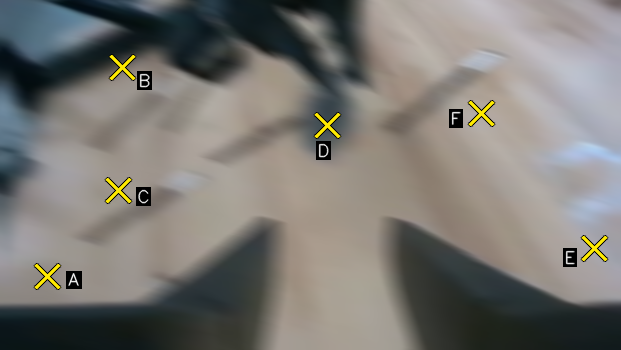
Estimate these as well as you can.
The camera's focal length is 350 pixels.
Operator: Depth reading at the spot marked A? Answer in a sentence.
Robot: In this image, the depth of the spot marked A is roughly 34.2cm.
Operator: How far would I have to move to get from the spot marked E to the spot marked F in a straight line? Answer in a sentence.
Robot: The spot marked E and the spot marked F sit about 13.9cm from each other.
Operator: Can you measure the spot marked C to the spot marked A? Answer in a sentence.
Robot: The direct distance between the spot marked C and the spot marked A works out to 10.7cm.
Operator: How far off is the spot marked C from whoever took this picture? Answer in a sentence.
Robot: The distance from the camera to the spot marked C is 38.3cm.
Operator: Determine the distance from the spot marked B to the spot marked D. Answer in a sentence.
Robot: The spot marked B and the spot marked D are 36.4cm apart.
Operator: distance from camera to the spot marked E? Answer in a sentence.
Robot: From the lens, the spot marked E is about 23.9cm away.
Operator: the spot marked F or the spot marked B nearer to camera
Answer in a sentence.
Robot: Measured from the camera, the closer of the spot marked F and the spot marked B is the spot marked F.
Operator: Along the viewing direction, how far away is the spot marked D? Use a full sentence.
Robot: The distance between the camera and the spot marked D comes out to 35.8cm.
